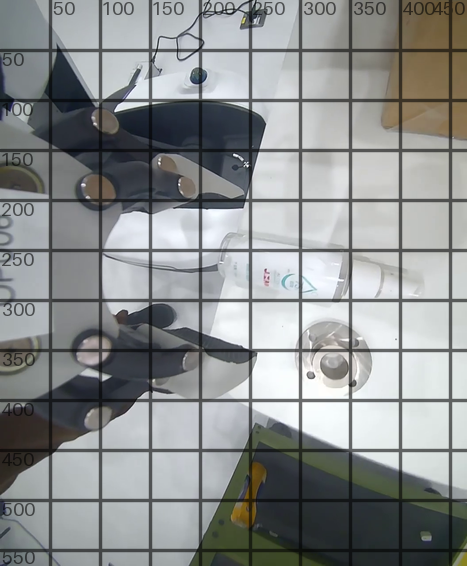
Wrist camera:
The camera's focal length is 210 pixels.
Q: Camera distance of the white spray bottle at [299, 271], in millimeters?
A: 147mm
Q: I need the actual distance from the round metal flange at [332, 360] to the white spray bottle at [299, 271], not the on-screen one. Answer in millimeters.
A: 71mm
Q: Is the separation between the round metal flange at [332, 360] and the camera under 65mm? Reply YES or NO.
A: NO
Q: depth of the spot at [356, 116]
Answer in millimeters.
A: 179mm
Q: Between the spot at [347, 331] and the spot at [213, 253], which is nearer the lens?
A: the spot at [347, 331]
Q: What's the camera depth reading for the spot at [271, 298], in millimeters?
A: 184mm
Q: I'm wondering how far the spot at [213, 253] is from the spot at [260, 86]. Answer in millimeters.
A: 875mm
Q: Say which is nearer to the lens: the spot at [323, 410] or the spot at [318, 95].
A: the spot at [323, 410]
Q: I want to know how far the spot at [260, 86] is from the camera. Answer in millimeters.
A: 924mm
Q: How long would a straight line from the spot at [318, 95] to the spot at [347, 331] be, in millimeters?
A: 213mm
